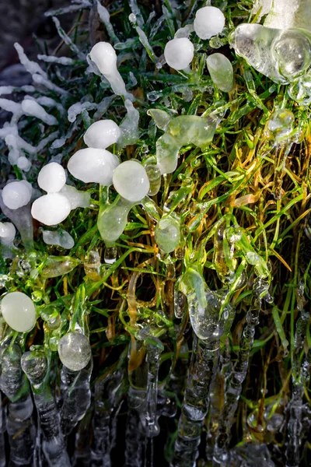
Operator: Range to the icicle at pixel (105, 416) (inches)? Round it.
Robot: 19 inches
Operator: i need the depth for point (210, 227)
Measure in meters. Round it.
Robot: 0.45 meters
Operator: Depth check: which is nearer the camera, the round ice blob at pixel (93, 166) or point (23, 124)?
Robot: The round ice blob at pixel (93, 166)
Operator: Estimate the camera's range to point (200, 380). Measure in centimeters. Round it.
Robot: 46 centimeters
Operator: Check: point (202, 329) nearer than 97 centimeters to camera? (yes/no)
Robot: Yes
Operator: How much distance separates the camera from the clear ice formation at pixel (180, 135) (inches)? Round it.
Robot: 16 inches
